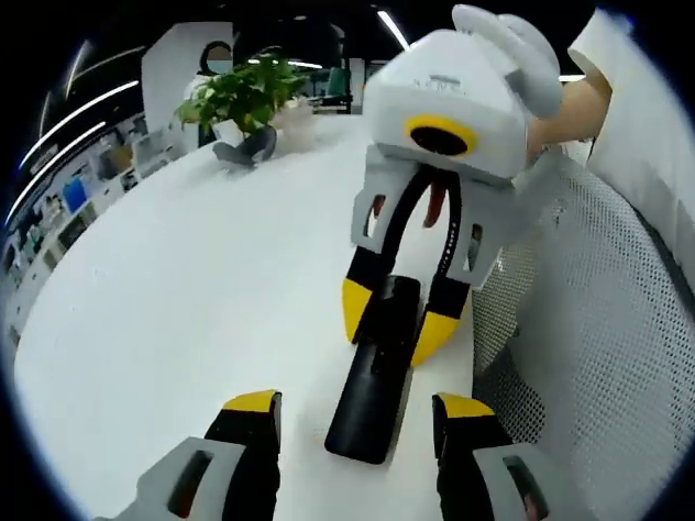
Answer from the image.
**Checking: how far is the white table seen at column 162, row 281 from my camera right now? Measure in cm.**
22.4 centimetres

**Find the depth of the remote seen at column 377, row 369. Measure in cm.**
14.7 centimetres

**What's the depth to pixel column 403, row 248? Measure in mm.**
258 millimetres

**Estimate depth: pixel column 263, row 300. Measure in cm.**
20.6 centimetres

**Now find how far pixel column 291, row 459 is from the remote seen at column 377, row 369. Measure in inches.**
3.5 inches

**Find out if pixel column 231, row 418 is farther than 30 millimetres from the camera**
yes

